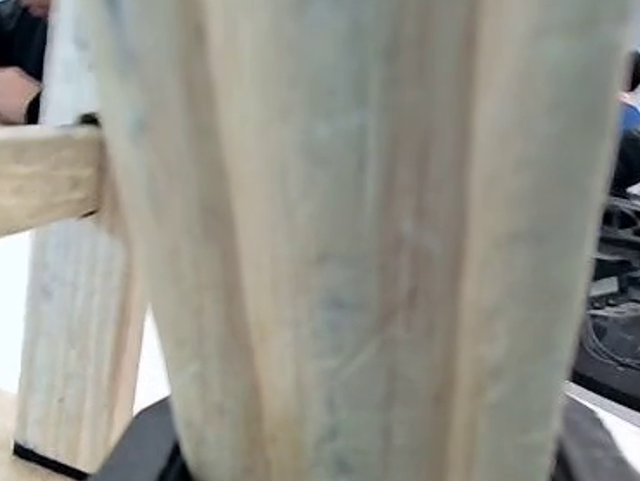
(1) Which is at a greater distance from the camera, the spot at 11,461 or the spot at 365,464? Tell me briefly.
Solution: I'd go with the spot at 11,461.
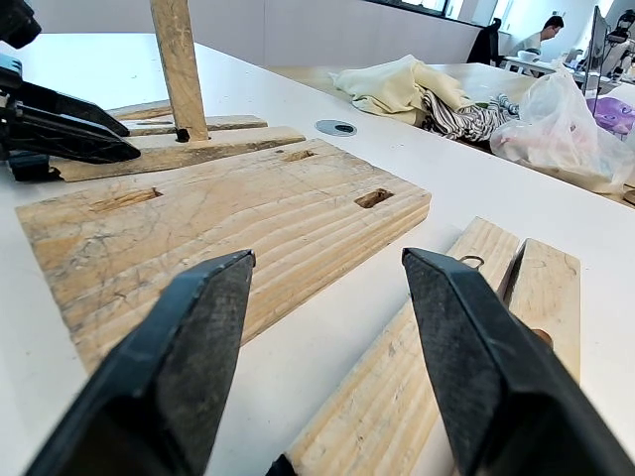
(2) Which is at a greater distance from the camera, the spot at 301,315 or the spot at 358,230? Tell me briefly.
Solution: I'd go with the spot at 358,230.
